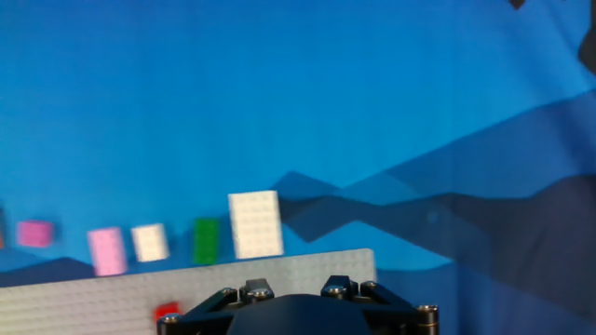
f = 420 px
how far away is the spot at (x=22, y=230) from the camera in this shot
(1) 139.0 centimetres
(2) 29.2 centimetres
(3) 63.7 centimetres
2

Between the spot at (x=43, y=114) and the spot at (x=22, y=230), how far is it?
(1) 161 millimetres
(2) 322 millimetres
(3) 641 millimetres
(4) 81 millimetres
4

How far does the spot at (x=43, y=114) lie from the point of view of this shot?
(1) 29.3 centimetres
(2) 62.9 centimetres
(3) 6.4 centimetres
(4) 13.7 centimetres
1

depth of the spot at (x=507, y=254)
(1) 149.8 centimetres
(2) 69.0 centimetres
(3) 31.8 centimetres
3

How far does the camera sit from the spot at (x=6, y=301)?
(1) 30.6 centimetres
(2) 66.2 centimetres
1

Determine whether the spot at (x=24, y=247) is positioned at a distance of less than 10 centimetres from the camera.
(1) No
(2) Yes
1

